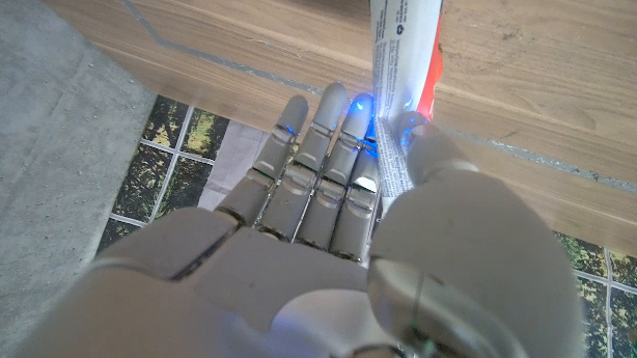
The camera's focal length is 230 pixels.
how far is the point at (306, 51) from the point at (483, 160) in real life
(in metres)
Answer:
0.31
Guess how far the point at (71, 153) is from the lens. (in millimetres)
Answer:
515
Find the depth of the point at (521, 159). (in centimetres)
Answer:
33
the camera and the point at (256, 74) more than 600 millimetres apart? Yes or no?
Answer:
No
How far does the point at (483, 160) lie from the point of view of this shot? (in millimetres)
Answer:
366
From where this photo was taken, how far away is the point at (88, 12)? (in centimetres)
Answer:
39
